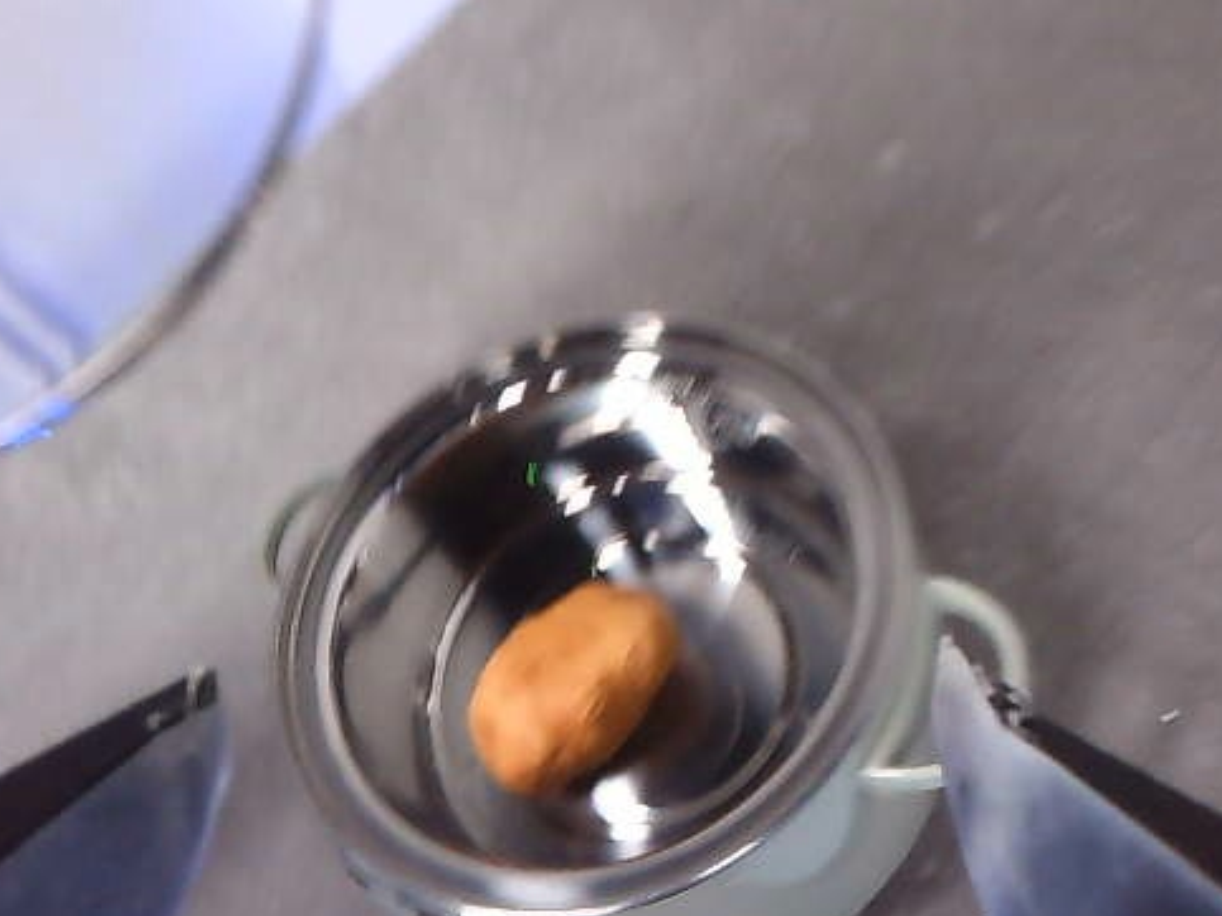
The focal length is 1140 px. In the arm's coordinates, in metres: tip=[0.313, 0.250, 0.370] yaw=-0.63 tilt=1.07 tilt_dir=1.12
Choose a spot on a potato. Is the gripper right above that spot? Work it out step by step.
Potato: at (573, 684)
Where the gripper would land: below the picture
Gap right in the picture: about -0.079 m
Gap up in the picture: about 0.139 m
Picture right, in the arm's axes = (cos(yaw), sin(yaw)) = (cos(-0.63), sin(-0.63)) = (0.808, -0.589)
Picture up, in the arm's axes = (-sin(yaw), cos(yaw)) = (0.589, 0.808)
Move = gap right * picture right + gap up * picture up = -0.079 * (0.808, -0.589) + 0.139 * (0.589, 0.808) = (0.018, 0.159) m
Goal = tip + move = (0.313, 0.250) + (0.018, 0.159) = (0.331, 0.409) m
Length of the move = sqrt(0.018^2 + 0.159^2) = 0.160 m
Lined up (within 0.02 m)? 0.160 >= 0.02, so no
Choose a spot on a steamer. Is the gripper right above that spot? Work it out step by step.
Steamer: at (770, 914)
Where the gripper would land: below the picture
Gap right in the picture: about -0.018 m
Gap up in the picture: about 0.060 m
Picture right, in the arm's axes = (cos(yaw), sin(yaw)) = (cos(-0.63), sin(-0.63)) = (0.808, -0.589)
Picture up, in the arm's axes = (-sin(yaw), cos(yaw)) = (0.589, 0.808)
Move = gap right * picture right + gap up * picture up = -0.018 * (0.808, -0.589) + 0.060 * (0.589, 0.808) = (0.021, 0.059) m
Goal = tip + move = (0.313, 0.250) + (0.021, 0.059) = (0.334, 0.309) m
Length of the move = sqrt(0.021^2 + 0.059^2) = 0.063 m
Lined up (within 0.02 m)? 0.063 >= 0.02, so no
